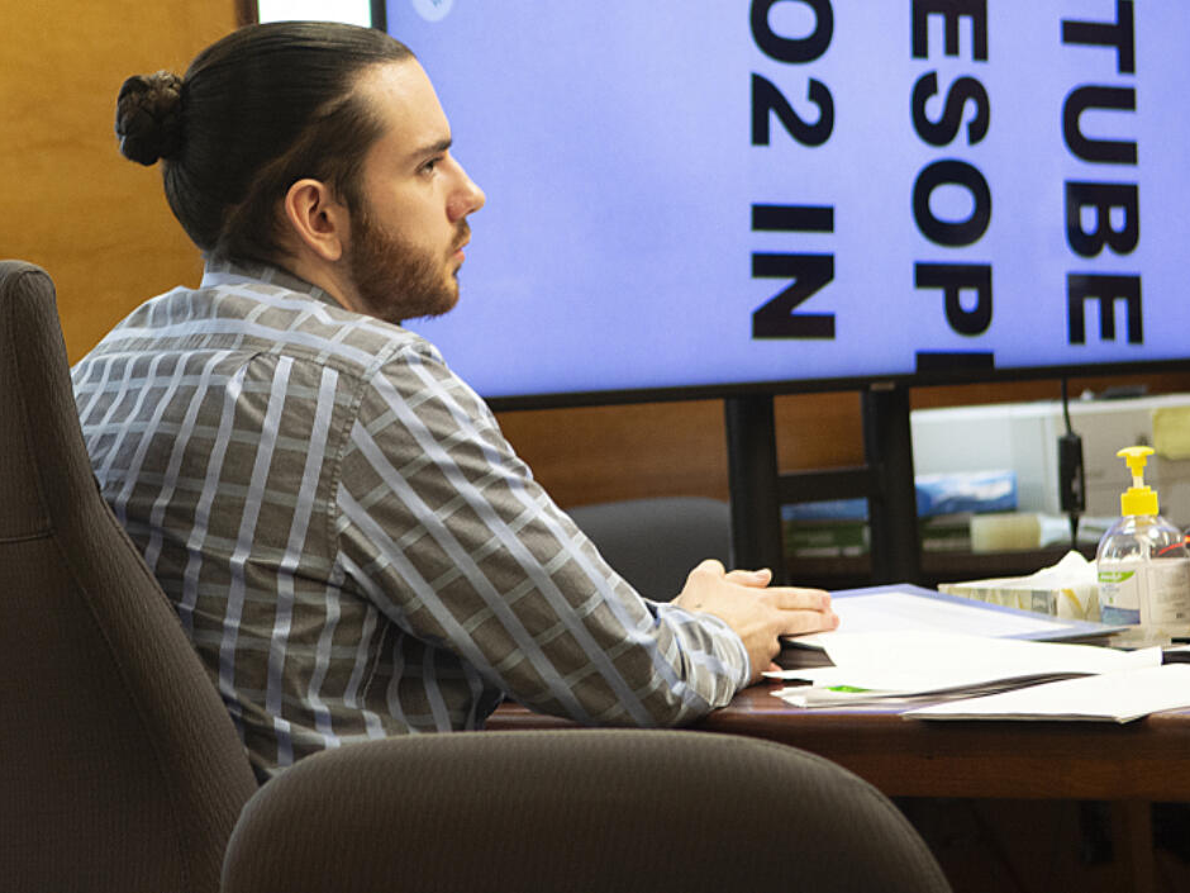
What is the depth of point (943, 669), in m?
3.118
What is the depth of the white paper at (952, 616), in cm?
332.5
